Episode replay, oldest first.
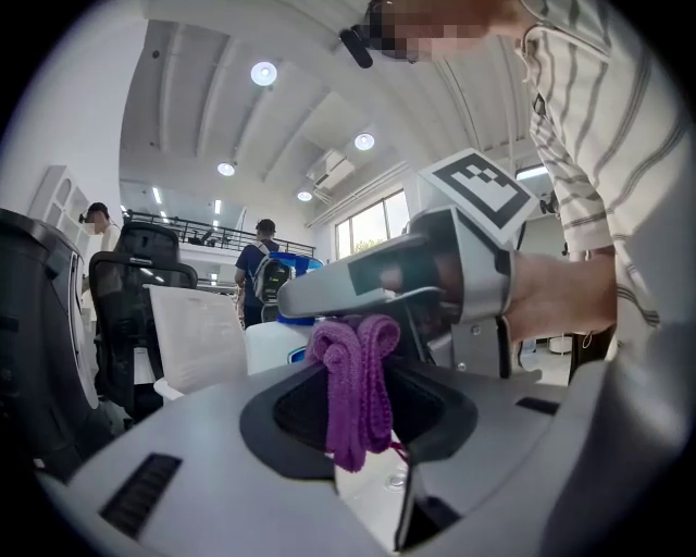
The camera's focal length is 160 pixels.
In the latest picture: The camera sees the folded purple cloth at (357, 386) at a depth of 0.06 metres.
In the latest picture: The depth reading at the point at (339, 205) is 5.60 metres.
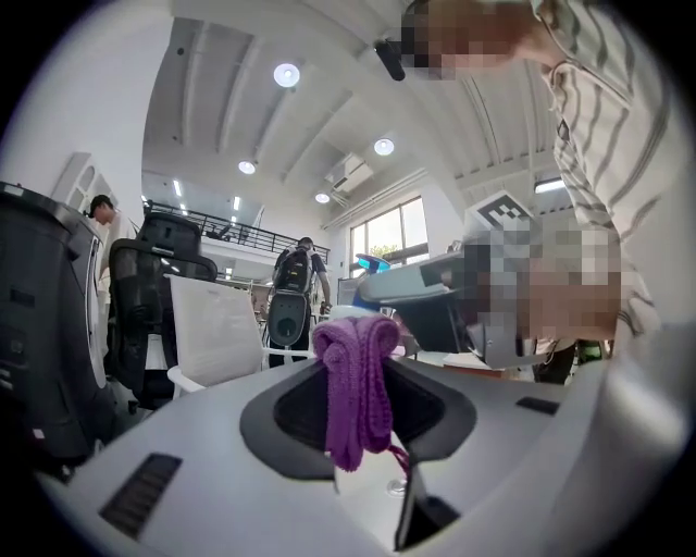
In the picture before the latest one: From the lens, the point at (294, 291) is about 0.12 metres away.
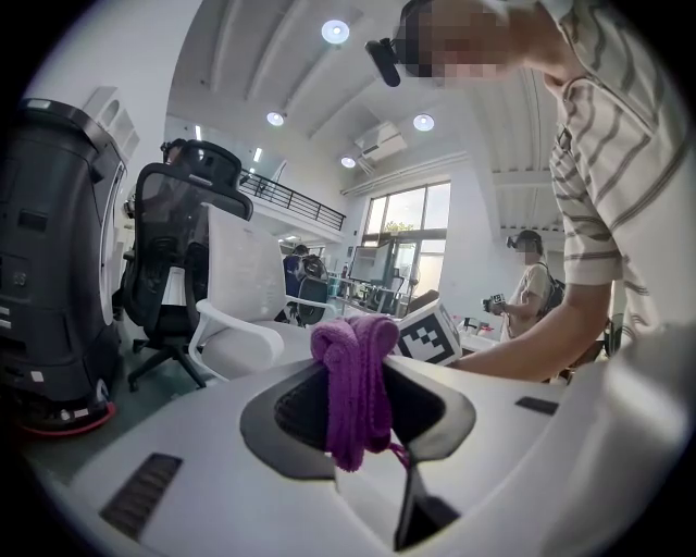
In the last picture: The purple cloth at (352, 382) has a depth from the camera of 0.08 metres.
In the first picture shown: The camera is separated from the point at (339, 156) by 4.17 metres.
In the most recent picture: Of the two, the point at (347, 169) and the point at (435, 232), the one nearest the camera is the point at (435, 232).
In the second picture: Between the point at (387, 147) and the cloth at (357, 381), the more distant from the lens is the point at (387, 147).
